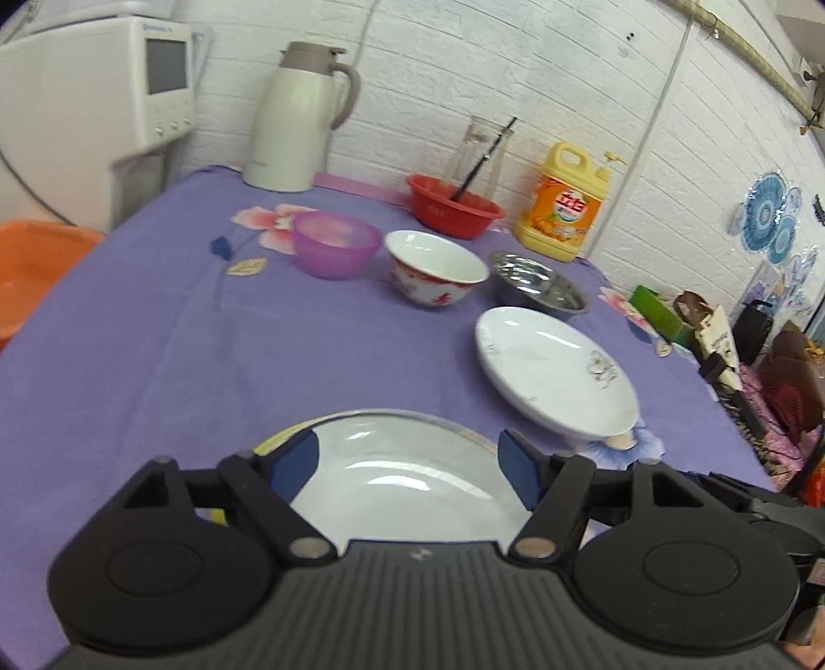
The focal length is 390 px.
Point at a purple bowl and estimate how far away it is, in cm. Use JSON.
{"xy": [335, 250], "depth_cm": 35.6}
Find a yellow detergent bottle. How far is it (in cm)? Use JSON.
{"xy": [567, 206], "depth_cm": 69.7}
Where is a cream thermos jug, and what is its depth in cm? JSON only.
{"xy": [299, 119], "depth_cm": 50.6}
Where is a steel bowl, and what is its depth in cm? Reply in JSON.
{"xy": [537, 281], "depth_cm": 51.1}
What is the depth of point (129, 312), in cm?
24.4
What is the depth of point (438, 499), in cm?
20.5
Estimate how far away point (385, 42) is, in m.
0.549
